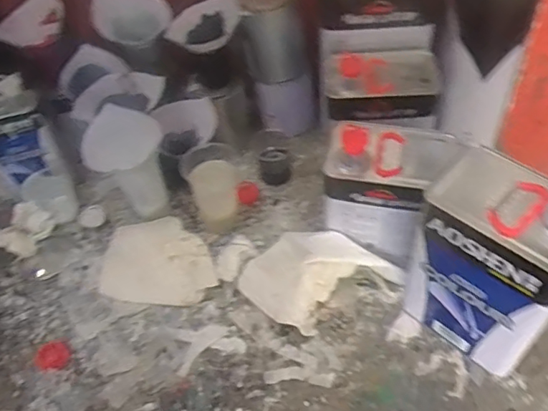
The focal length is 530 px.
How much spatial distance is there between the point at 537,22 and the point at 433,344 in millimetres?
519

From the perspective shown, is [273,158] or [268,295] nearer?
[268,295]

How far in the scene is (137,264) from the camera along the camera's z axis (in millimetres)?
833

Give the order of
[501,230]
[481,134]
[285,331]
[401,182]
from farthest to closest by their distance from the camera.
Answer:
[481,134] → [285,331] → [401,182] → [501,230]

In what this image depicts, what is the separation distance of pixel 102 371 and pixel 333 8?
0.649 meters

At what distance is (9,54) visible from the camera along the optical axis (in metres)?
0.905

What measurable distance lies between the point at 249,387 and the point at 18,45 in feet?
2.183

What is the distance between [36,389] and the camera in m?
0.732

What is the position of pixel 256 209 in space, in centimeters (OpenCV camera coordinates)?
(-3.1, 0.7, 90.9)

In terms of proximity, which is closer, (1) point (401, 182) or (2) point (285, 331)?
(1) point (401, 182)

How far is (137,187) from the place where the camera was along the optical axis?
810 mm

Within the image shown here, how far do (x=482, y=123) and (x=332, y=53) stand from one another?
28.3cm

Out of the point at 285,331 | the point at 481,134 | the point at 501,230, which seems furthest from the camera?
the point at 481,134

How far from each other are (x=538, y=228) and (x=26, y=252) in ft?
2.461

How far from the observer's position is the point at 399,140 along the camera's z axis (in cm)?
73.4

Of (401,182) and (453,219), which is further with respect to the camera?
(401,182)

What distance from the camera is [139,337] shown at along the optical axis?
0.760 m

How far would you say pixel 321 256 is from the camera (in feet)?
2.464

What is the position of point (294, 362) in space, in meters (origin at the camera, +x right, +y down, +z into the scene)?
(0.029, 0.218, 0.734)

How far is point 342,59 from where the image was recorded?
83.0 centimetres

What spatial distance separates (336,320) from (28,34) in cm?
67.7

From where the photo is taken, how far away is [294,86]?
94.0 centimetres

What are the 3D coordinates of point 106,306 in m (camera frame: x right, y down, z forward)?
(-0.247, 0.150, 0.782)
